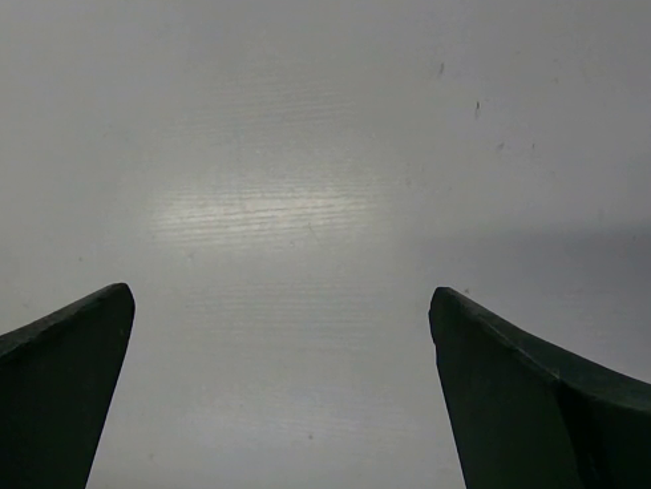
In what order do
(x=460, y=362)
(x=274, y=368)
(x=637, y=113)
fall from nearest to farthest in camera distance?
1. (x=460, y=362)
2. (x=637, y=113)
3. (x=274, y=368)

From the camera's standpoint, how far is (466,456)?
11.9cm

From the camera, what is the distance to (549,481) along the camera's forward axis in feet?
0.260

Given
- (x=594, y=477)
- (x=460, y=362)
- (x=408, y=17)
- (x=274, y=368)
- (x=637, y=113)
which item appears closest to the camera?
(x=594, y=477)

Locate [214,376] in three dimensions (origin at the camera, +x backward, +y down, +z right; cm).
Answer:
(-41.4, 10.5, -8.9)

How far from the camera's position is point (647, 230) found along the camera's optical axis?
328 millimetres

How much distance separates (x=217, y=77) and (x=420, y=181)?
17.2 cm

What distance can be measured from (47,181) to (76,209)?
0.039 metres

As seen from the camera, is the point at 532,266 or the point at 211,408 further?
the point at 211,408

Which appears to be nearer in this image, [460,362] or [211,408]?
[460,362]

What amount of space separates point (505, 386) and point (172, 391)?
37.8 cm

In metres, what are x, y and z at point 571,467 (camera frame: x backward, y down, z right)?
(-0.072, 0.030, 0.033)

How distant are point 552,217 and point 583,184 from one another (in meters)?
0.028

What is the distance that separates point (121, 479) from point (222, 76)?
1.153ft

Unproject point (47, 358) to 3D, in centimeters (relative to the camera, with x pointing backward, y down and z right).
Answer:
(-10.1, 2.3, -5.5)

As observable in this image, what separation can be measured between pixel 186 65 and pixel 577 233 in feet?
0.994

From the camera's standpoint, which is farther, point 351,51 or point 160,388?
point 160,388

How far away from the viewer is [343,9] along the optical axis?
36.0 centimetres

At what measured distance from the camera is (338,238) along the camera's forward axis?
0.378 m

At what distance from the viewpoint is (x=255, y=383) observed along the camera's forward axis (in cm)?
40.5

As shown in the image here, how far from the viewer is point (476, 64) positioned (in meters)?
0.343

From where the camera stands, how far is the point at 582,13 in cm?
32.5

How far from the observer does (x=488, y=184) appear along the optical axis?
349 millimetres
